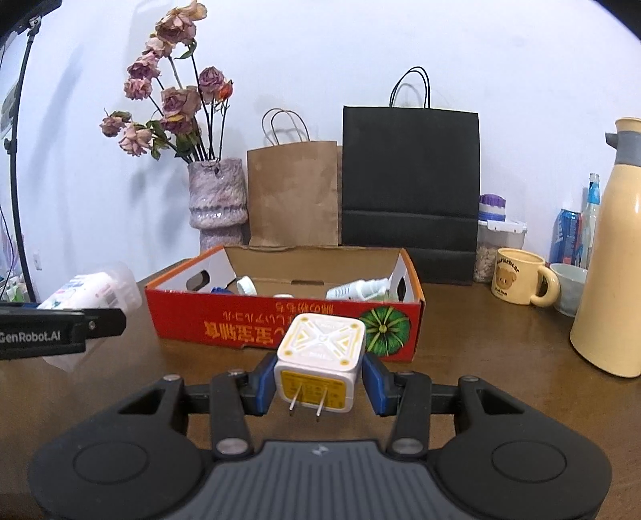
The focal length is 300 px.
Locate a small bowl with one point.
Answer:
(569, 288)

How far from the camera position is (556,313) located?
15.23 inches

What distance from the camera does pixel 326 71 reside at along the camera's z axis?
0.529 m

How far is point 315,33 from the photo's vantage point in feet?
1.617

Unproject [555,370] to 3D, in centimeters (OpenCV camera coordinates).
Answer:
(26.9, 9.5, 25.5)

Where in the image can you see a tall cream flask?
(613, 248)

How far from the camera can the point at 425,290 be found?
497mm

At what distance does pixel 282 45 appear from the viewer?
1.699ft

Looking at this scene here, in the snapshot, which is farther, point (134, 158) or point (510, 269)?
point (134, 158)

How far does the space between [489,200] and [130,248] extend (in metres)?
0.993

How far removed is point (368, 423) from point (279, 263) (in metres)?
0.359

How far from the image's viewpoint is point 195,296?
31.2 cm

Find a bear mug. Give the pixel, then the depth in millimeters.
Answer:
(521, 276), 412 millimeters

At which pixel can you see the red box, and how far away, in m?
[240,324], 0.317 m

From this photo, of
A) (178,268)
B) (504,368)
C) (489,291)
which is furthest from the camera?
(489,291)

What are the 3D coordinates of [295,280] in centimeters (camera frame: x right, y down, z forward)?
(-4.8, -1.5, 53.5)

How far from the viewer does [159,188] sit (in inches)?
28.41

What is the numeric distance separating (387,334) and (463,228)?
31.1cm

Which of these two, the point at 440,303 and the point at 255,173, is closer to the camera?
the point at 440,303

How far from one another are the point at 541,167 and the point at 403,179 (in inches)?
14.36

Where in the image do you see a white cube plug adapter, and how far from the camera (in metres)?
(321,360), 0.124 metres

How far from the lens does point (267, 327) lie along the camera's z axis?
31.2cm
